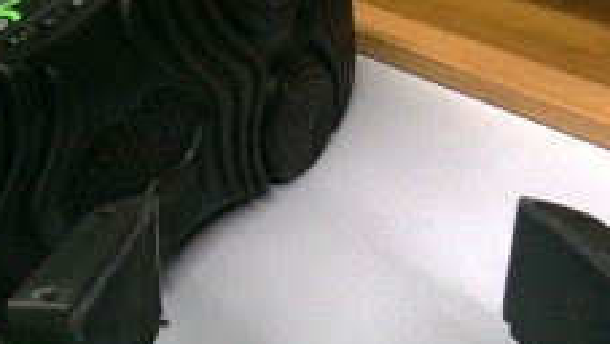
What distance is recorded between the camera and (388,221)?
17.8cm

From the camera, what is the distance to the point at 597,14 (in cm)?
24.8

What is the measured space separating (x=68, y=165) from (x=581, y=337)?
0.100 meters

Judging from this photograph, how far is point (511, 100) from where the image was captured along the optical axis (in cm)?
20.9

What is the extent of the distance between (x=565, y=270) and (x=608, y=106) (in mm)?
133

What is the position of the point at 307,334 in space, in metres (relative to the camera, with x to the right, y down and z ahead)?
(0.001, 0.043, 0.151)

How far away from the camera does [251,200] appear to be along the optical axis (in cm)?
18.4

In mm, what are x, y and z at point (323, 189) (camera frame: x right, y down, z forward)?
(6, 6, 187)

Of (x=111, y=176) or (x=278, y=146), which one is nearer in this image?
(x=111, y=176)

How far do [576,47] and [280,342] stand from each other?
0.165m

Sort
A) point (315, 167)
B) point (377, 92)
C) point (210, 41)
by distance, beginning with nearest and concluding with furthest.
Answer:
point (210, 41)
point (315, 167)
point (377, 92)

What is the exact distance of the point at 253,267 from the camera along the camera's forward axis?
16.6 cm

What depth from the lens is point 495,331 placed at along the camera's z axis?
15.1 centimetres

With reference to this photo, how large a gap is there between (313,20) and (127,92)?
0.067 m

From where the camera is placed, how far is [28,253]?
0.114 m

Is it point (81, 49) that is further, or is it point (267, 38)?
point (267, 38)

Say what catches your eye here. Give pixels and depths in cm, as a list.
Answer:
- ribbed sole [41, 138]: 11.5 cm

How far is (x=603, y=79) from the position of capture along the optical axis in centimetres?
21.6
